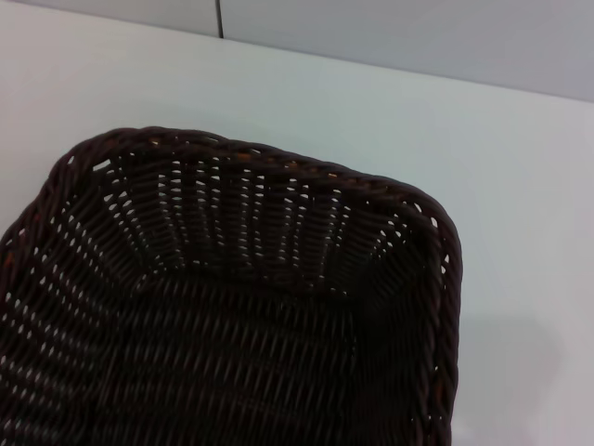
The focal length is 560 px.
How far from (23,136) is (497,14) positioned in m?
0.349

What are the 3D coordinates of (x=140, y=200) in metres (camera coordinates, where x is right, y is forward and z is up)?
(-0.091, 0.315, 0.013)

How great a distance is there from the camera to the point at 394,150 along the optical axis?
16.49 inches

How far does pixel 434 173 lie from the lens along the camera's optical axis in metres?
0.409

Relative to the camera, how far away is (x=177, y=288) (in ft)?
1.163

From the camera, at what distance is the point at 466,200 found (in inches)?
15.66

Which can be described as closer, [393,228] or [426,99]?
[393,228]

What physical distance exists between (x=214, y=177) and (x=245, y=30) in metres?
0.206

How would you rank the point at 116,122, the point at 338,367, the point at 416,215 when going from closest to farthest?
1. the point at 416,215
2. the point at 338,367
3. the point at 116,122

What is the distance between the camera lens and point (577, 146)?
42.5cm

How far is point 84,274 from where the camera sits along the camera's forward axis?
0.312 metres

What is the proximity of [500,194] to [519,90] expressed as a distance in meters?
0.100

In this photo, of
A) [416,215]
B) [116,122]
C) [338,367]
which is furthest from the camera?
[116,122]

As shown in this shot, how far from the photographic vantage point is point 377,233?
292 mm

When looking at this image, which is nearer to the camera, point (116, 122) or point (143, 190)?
point (143, 190)

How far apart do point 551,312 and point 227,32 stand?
322 mm

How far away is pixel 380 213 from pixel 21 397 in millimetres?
198

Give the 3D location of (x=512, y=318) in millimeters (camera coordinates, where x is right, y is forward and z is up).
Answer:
(130, 352, -58)

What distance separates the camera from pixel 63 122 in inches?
16.69

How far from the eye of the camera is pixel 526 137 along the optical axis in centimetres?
42.7

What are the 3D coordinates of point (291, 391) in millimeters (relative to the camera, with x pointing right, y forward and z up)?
(-7, 324, -96)

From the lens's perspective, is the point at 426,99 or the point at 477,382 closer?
the point at 477,382

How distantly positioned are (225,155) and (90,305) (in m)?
0.120
